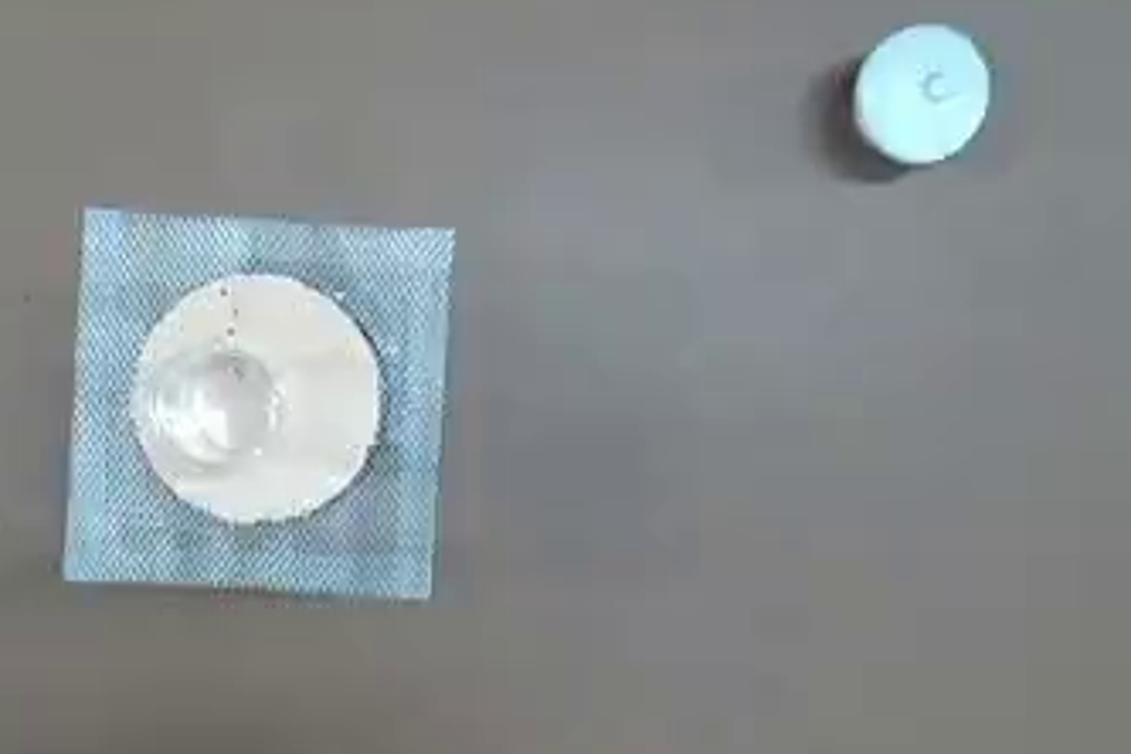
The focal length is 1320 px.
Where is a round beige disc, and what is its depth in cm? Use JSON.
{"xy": [256, 392], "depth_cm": 43.6}
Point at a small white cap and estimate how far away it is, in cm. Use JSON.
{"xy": [928, 79], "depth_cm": 51.4}
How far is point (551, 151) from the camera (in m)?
0.552
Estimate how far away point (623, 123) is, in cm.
55.0
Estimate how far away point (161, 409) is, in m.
0.436
